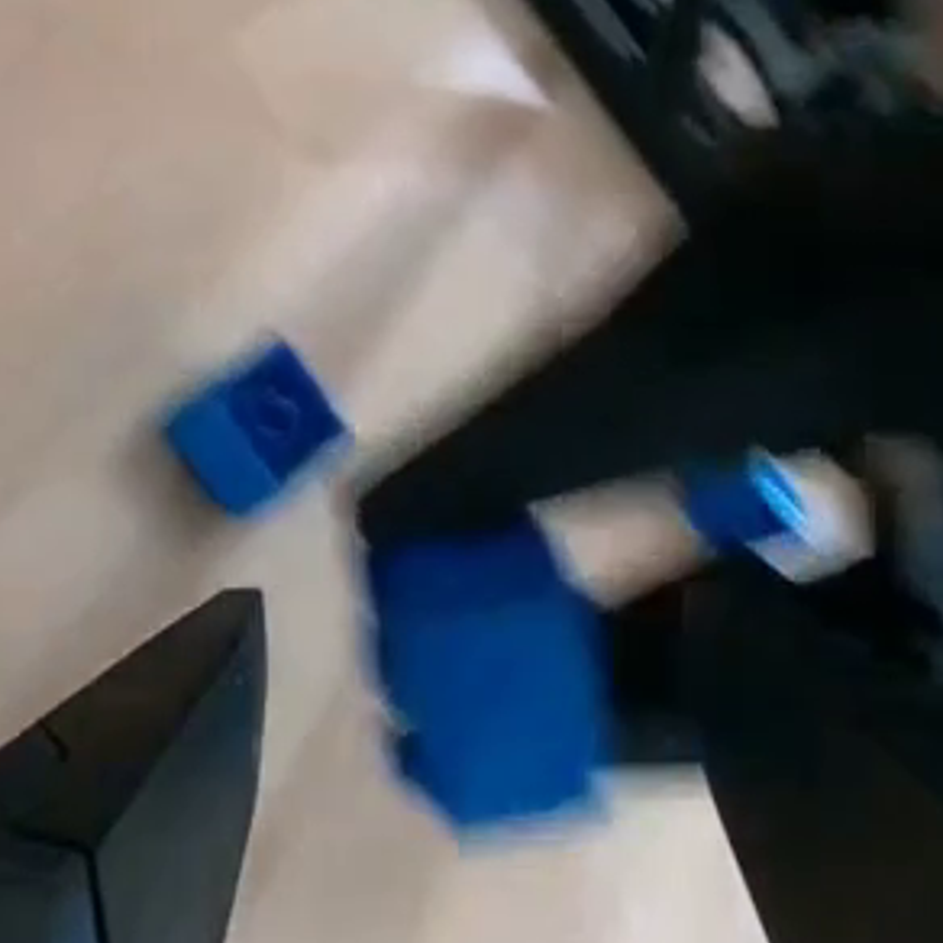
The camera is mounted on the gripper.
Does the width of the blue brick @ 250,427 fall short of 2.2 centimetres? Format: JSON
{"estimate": false}

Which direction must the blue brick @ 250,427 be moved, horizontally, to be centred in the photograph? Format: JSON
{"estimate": "right"}

